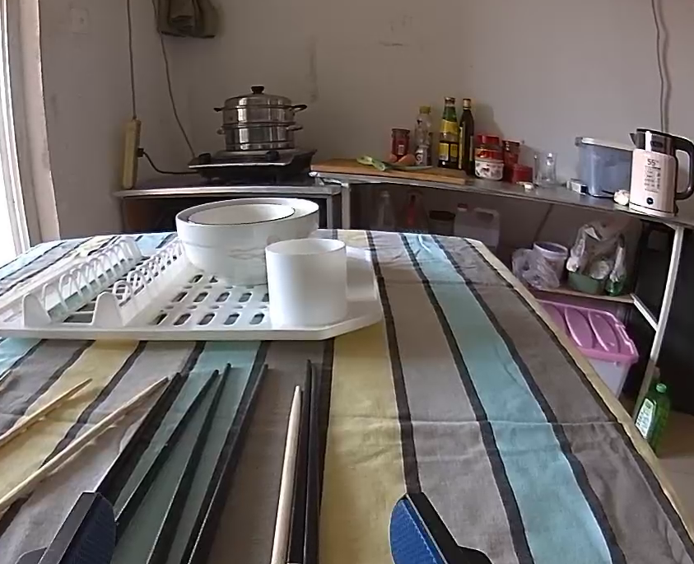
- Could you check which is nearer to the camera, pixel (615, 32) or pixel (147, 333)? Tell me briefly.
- Pixel (147, 333) is the nearer one.
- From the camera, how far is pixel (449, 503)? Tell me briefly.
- Around 0.24 meters.
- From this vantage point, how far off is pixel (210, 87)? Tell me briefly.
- That's 1.85 meters.
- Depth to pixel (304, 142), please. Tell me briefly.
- Pixel (304, 142) sits about 1.85 meters away.
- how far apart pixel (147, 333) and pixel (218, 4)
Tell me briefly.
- I get 1.80 meters.
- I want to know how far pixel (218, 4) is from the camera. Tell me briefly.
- 1.74 meters or so.
